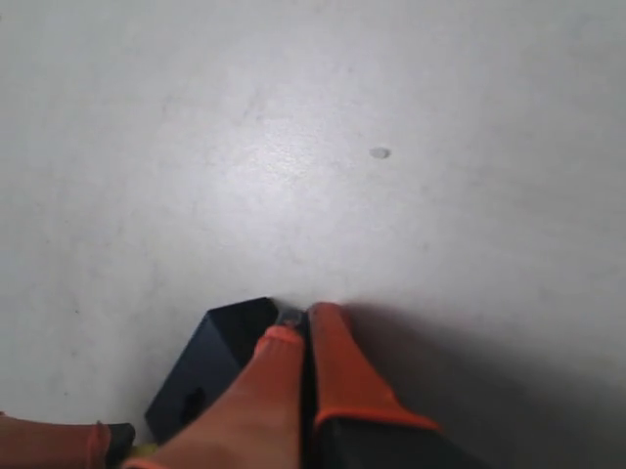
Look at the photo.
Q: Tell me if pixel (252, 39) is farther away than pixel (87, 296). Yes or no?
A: No.
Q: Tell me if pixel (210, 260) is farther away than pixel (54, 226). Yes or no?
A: No.
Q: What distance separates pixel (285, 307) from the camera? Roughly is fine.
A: 14 centimetres.
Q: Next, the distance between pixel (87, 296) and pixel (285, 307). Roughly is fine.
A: 13 centimetres.
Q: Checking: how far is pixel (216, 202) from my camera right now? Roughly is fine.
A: 16 centimetres.
